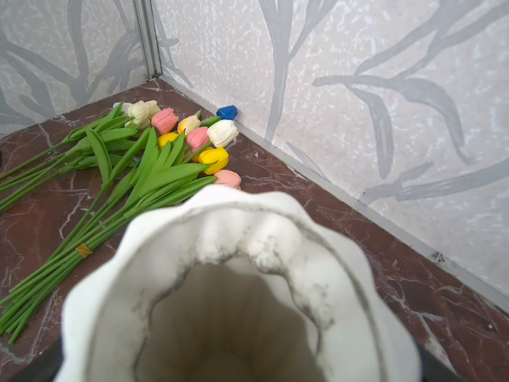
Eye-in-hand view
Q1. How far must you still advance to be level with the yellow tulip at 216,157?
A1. I'd say 26.6 cm.

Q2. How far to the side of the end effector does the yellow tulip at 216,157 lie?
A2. Probably 2.0 cm to the left.

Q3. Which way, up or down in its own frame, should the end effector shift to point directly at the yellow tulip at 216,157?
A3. Move down.

